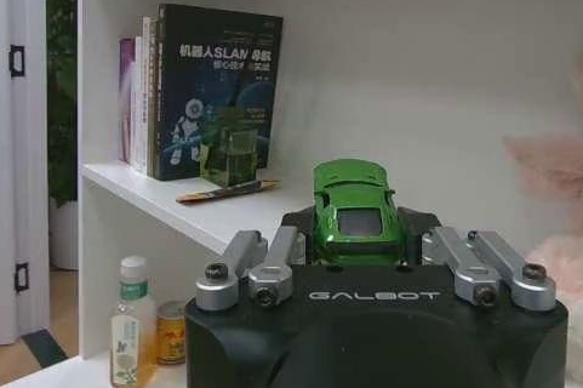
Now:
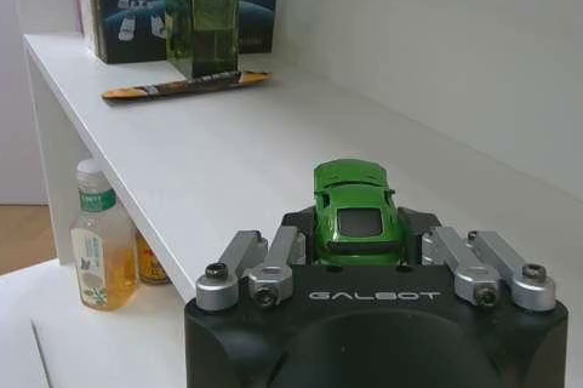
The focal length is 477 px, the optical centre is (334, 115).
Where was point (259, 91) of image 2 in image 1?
[273, 192]
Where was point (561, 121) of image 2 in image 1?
[458, 191]
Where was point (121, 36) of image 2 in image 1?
[172, 161]
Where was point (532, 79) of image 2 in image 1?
[441, 169]
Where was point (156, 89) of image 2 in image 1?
[213, 193]
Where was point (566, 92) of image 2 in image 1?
[458, 175]
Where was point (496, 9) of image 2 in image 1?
[417, 132]
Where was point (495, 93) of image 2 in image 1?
[422, 180]
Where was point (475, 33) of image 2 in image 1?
[407, 146]
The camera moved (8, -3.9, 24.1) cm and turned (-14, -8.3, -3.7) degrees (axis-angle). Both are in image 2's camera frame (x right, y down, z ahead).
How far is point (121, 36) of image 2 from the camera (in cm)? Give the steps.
In image 1: (172, 161)
Lens distortion: small
Without the rotation = (172, 161) rotated by (14, 8.3, 3.7) degrees = (246, 36)
Shift in x = 246 - 121 = 125 px
Pixels from centre = 246 - 334 = -88 px
Depth = (focal length · move right - pixels from centre · move ahead) / shift = (477 · 8 - (-88) · 24.1) / 125 = (3816 - (-2120.8)) / 125 = 5936.8 / 125 = 47.5 cm
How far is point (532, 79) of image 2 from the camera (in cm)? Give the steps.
In image 1: (441, 169)
Lens distortion: small
Without the rotation = (441, 169) rotated by (14, 8.3, 3.7) degrees = (517, 61)
Shift in y = 61 - 79 = -18 px
Pixels from centre = 61 - 115 = -54 px
Depth = (focal length · move down - pixels from centre · move ahead) / shift = (477 · (-3.9) - (-54) · 24.1) / (-18) = (-1860.3 - (-1301.4)) / (-18) = -558.9 / (-18) = 31.0 cm
